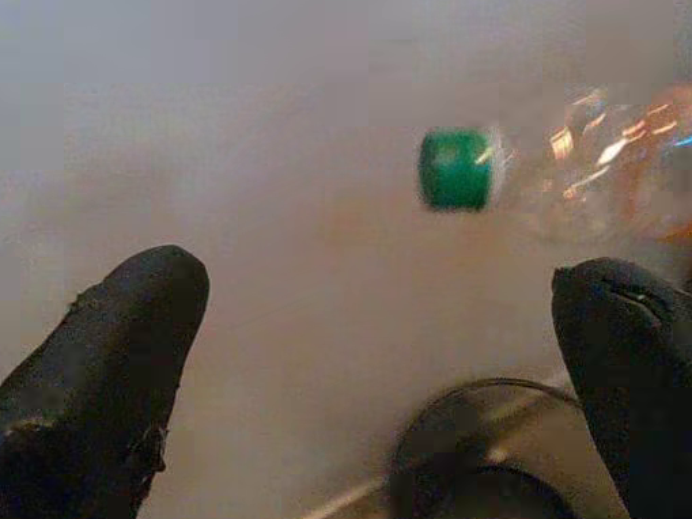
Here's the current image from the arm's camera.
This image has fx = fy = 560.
Between the spot at (677, 481) and the spot at (488, 457), the one lying at greater depth is the spot at (488, 457).
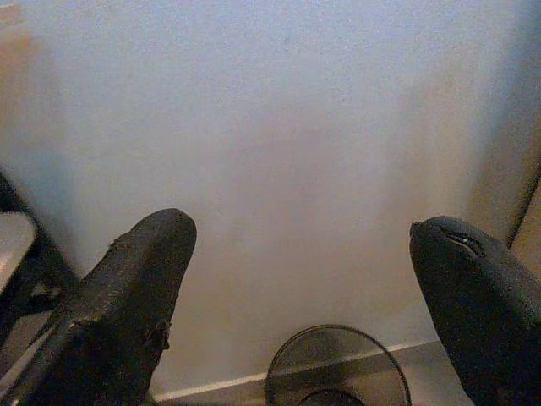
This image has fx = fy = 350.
Between the spot at (38, 92) and the spot at (334, 386), the one lying at greater depth is the spot at (334, 386).
